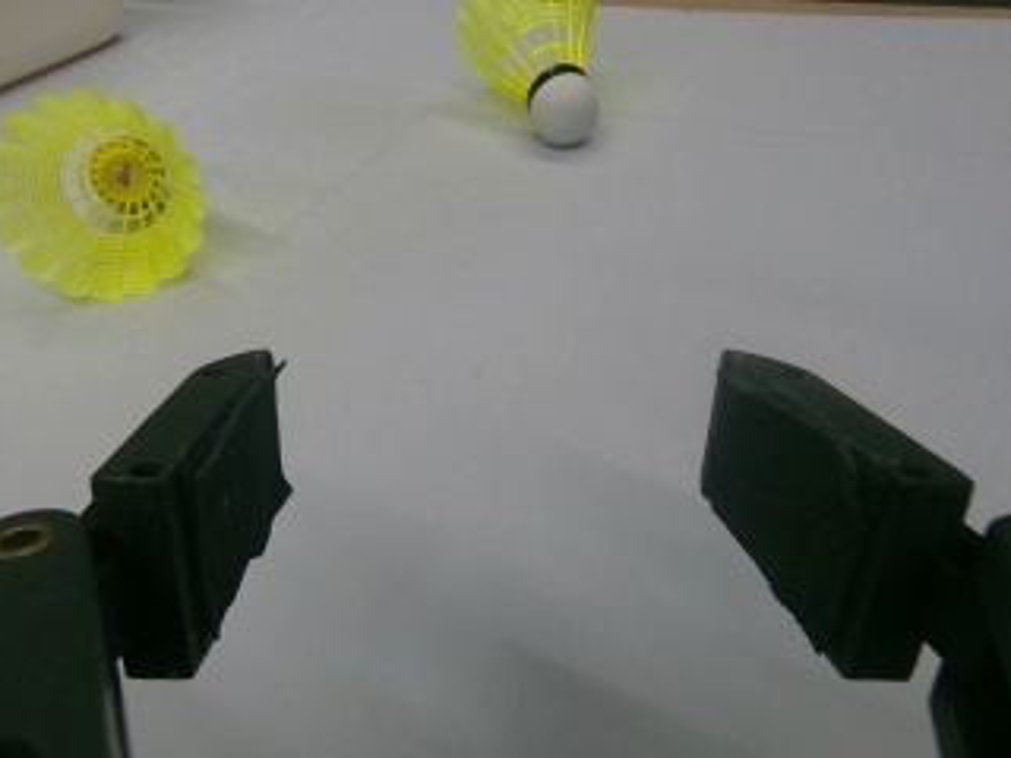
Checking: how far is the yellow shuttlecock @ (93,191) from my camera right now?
9.7 inches
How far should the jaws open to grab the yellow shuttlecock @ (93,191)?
2.4 inches
